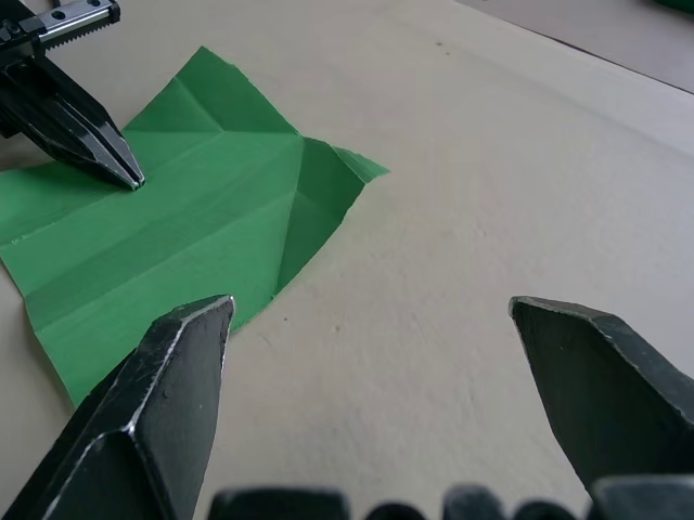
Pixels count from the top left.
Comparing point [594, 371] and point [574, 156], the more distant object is point [574, 156].
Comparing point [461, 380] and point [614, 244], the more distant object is point [614, 244].
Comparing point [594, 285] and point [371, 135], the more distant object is point [371, 135].
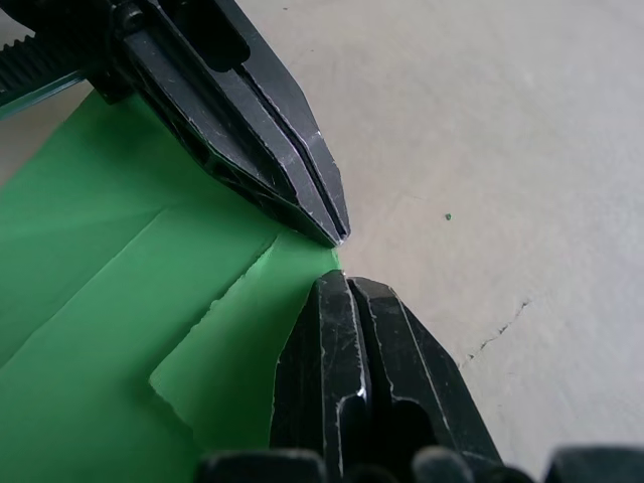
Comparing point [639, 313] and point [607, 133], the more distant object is point [607, 133].
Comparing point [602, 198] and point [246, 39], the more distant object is point [602, 198].
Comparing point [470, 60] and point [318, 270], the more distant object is point [470, 60].
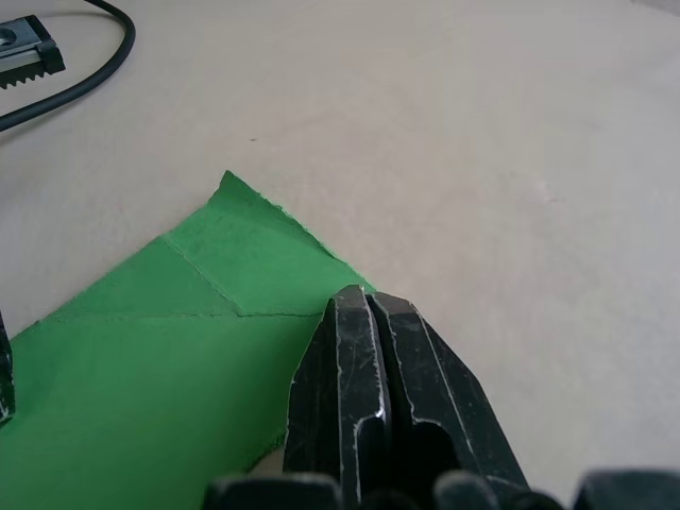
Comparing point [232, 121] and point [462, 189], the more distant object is point [232, 121].
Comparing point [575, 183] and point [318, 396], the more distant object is point [575, 183].
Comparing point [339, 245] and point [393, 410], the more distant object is point [339, 245].
